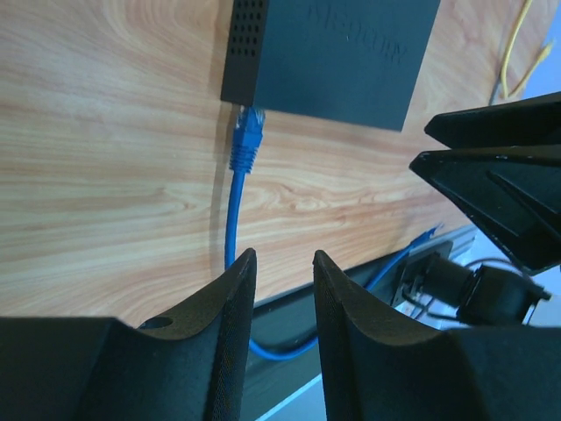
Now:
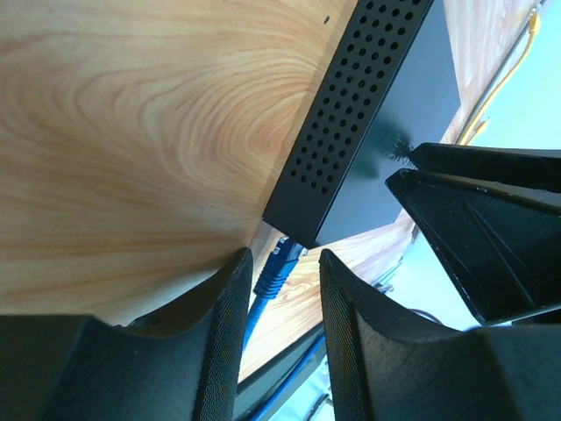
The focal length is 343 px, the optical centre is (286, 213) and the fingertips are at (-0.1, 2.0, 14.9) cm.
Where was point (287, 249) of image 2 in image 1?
[245, 120]
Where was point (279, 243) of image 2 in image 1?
[240, 120]
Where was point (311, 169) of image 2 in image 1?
[242, 40]
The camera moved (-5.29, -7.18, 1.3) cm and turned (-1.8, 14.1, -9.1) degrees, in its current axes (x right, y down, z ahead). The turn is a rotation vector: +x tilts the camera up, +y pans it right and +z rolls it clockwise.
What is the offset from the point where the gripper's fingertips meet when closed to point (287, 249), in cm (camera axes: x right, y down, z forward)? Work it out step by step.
Match in image 1: (245, 120)
Lens distortion: small
Corrected for the turn = (245, 120) rotated by (1.8, -14.1, 9.1) degrees = (172, 90)
Parallax in y = 90 - 249 = -159 px
Pixels from centre = 90 - 213 = -123 px
Depth = (focal length * move down - pixels from centre * move ahead) / parallax = (343 * (-7.18) - (-123) * 1.3) / (-159) = (-2462.74 - (-159.9)) / (-159) = -2302.84 / (-159) = 14.5 cm
Right of the camera = (x - centre x) * depth / focal length = (287 - 286) * 14.5 / 343 = 0.0 cm
Down from the camera = (y - centre y) * depth / focal length = (249 - 213) * 14.5 / 343 = 1.5 cm
Offset = (right, down, depth) - fingertips = (0.0, 1.5, 14.5) - (-0.1, 2.0, 14.9) = (0.1, -0.5, -0.4) cm
Between the fingers? yes
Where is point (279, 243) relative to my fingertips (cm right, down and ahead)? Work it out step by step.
Match in image 1: (240, 120)
Lens distortion: small
Corrected for the turn = (240, 120) rotated by (1.8, -14.1, 9.1) degrees = (167, 89)
Parallax in y = 89 - 243 = -154 px
Pixels from centre = 89 - 213 = -124 px
Depth = (focal length * move down - pixels from centre * move ahead) / parallax = (343 * (-7.18) - (-124) * 1.3) / (-154) = (-2462.74 - (-161.2)) / (-154) = -2301.54 / (-154) = 14.9 cm
Right of the camera = (x - centre x) * depth / focal length = (279 - 286) * 14.9 / 343 = -0.3 cm
Down from the camera = (y - centre y) * depth / focal length = (243 - 213) * 14.9 / 343 = 1.3 cm
Offset = (right, down, depth) - fingertips = (-0.3, 1.3, 14.9) - (-0.1, 2.0, 14.9) = (-0.2, -0.7, 0.0) cm
Between the fingers? maybe
